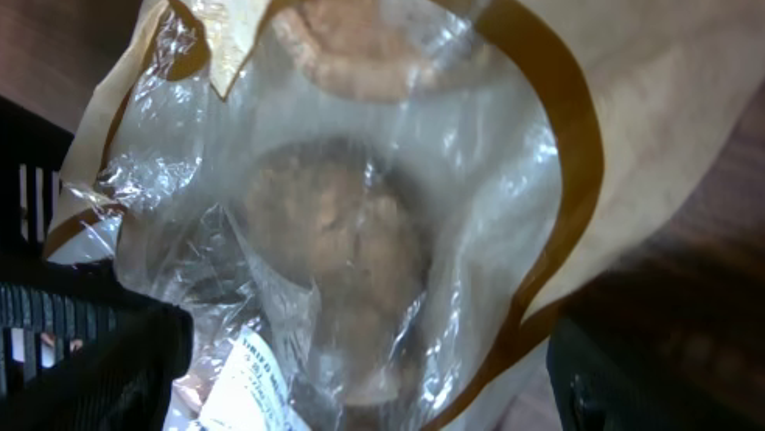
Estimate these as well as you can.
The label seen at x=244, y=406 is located 1.8 in from the end effector's fingertips.
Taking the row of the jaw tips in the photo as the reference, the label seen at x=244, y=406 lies below it.
